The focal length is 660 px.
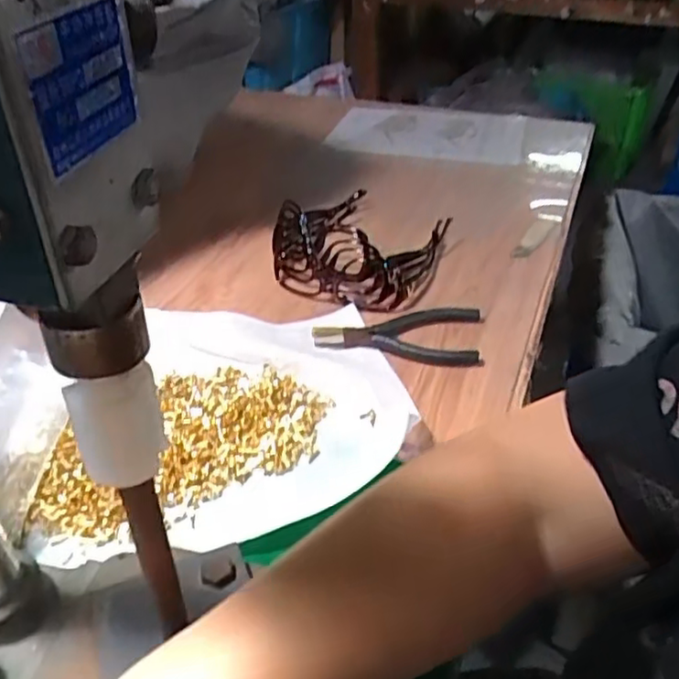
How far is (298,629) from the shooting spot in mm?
240

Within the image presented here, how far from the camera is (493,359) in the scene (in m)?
0.563

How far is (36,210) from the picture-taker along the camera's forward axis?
155 mm

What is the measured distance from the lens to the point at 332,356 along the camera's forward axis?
0.562m

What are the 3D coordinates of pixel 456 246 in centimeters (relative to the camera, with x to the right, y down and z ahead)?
(12.9, -10.3, 72.7)

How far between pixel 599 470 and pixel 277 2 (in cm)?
243.2

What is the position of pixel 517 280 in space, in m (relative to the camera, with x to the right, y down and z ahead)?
(0.185, -0.061, 0.682)

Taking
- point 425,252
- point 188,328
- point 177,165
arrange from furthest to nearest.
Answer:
point 177,165 > point 425,252 > point 188,328

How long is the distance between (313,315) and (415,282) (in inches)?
4.19

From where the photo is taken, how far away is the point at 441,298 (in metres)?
0.642

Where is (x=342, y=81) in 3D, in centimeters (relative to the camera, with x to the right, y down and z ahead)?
(1.3, -105.1, 268.0)

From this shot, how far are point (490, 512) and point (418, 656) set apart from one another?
6.5 cm

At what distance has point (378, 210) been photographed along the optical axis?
79.4 cm

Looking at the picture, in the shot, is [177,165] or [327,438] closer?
[327,438]

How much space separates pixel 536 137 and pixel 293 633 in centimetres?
95.8

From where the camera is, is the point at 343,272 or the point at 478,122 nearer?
the point at 343,272

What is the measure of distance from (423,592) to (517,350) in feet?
1.158

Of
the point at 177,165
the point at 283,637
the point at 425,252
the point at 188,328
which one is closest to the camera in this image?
the point at 283,637

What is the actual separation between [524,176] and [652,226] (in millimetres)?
378

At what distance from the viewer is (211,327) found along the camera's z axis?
0.567 meters

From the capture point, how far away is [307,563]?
269mm

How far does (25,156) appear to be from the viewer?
0.148 m

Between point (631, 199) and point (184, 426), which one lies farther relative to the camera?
point (631, 199)
